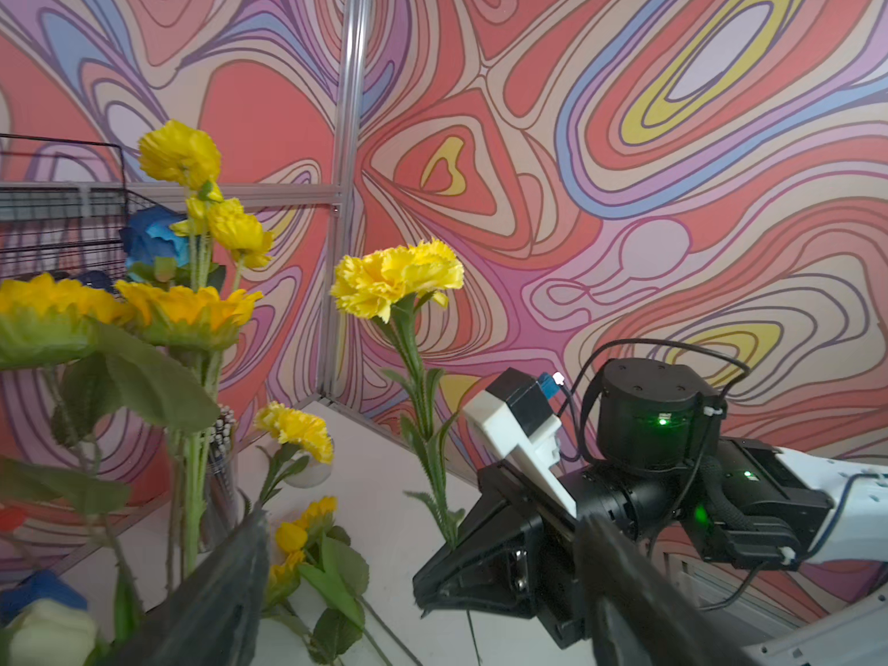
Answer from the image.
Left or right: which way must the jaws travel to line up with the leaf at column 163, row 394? I'm going with left.
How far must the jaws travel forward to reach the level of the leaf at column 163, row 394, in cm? Close to 14.0 cm.
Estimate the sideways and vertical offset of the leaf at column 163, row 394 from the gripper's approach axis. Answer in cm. Shift 16.8 cm to the left and 6.8 cm down.
